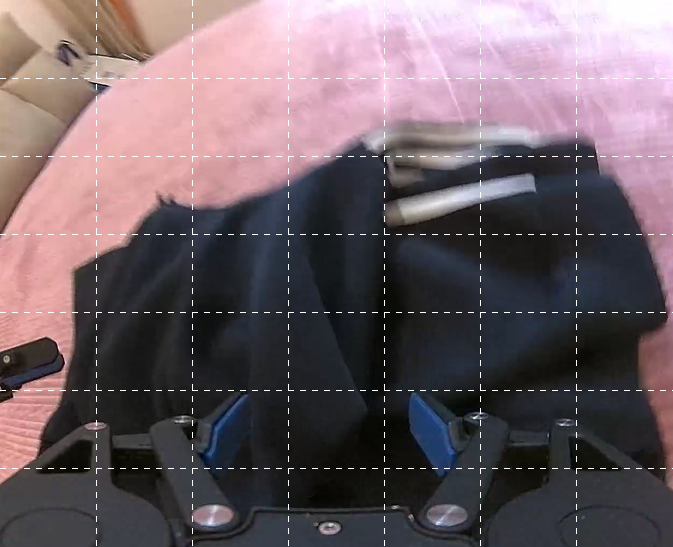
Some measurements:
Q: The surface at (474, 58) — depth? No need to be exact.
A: 37 centimetres.
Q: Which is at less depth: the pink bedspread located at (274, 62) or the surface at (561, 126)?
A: The surface at (561, 126).
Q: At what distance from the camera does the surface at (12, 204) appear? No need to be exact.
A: 93 centimetres.
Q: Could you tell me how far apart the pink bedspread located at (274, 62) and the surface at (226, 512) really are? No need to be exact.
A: 65 centimetres.
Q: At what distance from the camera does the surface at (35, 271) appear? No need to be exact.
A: 62 centimetres.
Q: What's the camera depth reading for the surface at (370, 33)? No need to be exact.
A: 50 centimetres.
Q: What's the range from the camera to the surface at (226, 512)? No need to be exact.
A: 5 centimetres.
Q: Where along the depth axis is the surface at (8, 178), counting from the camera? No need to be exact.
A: 92 centimetres.
